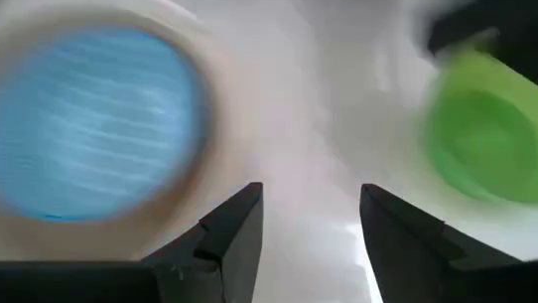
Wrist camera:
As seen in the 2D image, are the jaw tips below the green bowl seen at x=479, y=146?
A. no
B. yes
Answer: B
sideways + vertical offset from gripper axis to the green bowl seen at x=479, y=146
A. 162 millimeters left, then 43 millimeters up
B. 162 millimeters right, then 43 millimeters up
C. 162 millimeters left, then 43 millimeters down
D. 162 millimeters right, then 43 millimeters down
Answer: D
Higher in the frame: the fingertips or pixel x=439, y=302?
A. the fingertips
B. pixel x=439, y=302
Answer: A
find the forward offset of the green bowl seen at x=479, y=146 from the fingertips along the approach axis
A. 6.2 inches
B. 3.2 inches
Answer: A
